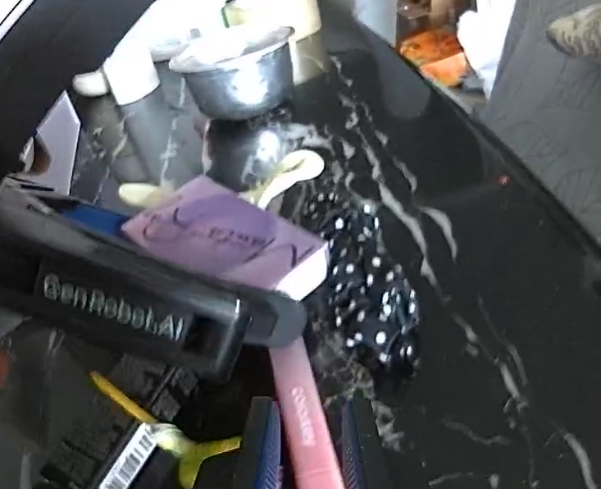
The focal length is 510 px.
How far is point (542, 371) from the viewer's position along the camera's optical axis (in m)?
0.163

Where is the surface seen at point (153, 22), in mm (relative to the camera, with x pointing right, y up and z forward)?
(-170, 259, 530)

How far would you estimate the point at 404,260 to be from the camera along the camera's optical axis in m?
0.222

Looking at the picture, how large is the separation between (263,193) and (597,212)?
0.288 meters

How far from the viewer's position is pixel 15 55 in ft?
0.337

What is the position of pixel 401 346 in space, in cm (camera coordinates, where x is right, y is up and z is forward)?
(3.5, -3.6, 17.3)

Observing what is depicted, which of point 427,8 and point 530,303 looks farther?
point 427,8

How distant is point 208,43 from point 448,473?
36.4 centimetres

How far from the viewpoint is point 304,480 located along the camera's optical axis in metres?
0.140

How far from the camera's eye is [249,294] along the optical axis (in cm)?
15.9

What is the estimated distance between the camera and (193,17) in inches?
20.02

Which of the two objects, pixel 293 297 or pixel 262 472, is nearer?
pixel 262 472

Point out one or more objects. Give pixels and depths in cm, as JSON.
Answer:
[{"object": "barcode", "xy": [116, 474], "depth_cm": 15.4}, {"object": "purple box", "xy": [231, 244], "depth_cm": 20.2}, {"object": "scrunchie", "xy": [371, 285], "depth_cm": 18.1}, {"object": "pink tube", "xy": [317, 474], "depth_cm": 14.0}]

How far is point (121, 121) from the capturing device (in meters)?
0.444

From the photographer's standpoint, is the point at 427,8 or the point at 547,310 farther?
the point at 427,8

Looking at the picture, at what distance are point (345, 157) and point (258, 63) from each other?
0.097 meters

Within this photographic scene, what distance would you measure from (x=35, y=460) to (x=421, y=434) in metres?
0.157

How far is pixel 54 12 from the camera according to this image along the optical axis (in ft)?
0.346
